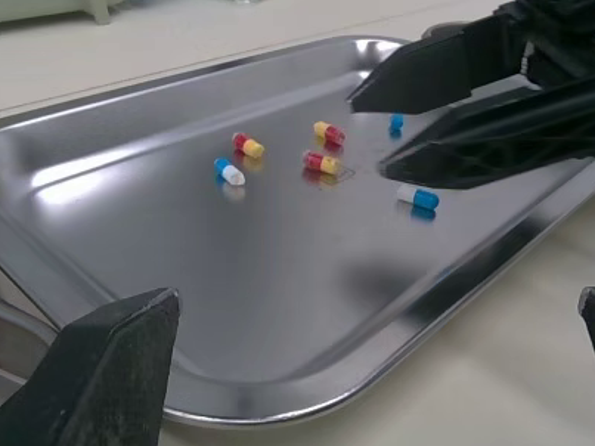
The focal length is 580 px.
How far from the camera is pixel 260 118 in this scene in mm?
343

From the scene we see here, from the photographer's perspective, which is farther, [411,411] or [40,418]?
[411,411]

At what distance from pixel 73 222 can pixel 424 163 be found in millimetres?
146

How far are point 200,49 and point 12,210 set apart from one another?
0.797 feet

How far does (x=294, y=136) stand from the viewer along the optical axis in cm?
32.2

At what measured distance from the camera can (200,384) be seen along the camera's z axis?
0.470ft

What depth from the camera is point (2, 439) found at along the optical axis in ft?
0.20

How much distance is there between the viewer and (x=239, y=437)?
6.11 inches

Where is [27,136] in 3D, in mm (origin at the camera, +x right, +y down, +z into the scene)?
(-119, -38, 267)

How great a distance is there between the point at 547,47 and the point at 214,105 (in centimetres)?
18.9

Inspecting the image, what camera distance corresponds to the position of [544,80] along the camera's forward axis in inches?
7.91

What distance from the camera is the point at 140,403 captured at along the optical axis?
0.272 ft

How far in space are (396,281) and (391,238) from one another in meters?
0.03

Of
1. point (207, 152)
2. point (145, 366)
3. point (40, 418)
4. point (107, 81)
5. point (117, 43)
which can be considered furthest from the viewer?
point (117, 43)

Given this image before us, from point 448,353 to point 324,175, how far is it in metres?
0.13

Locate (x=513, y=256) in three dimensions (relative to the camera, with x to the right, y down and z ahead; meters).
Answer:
(0.075, 0.011, 0.197)

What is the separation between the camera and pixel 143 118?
30.6 cm

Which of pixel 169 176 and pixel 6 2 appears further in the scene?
pixel 6 2

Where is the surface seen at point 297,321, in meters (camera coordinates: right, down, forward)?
(0.000, 0.033, 0.195)

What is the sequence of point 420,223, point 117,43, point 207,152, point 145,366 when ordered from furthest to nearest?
point 117,43
point 207,152
point 420,223
point 145,366

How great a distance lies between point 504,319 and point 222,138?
0.591ft

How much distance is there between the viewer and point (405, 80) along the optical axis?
235 millimetres

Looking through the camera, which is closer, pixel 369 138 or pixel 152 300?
pixel 152 300
